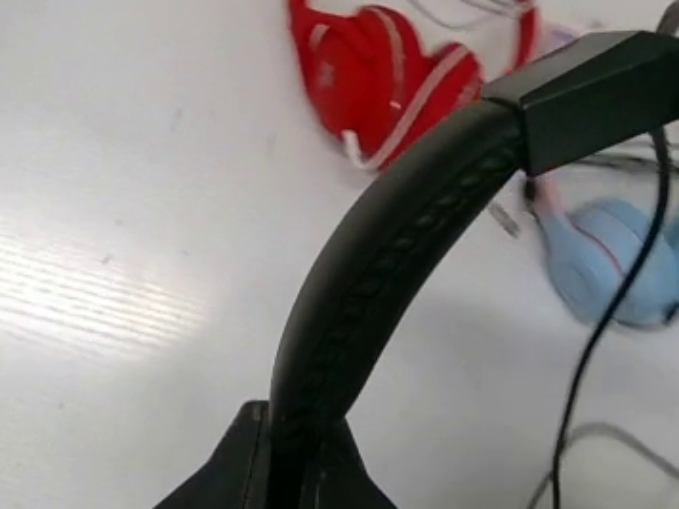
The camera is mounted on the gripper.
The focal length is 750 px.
Guess how far pixel column 470, row 265 is from the lens. (in centimeters) Just the number.
54.0
Guess how far pixel column 475, row 372 is from the lens. (in centimeters) Just the number.
53.0
Guess how far pixel column 569, row 412 is from the lens. (in centimeters) Just the number.
54.2
Guess how far pixel column 94, row 122 is from the lens. (in centimeters) Just the number.
49.5
Guess how far pixel column 54, row 86 is from the lens. (in centimeters) Just the number.
49.2
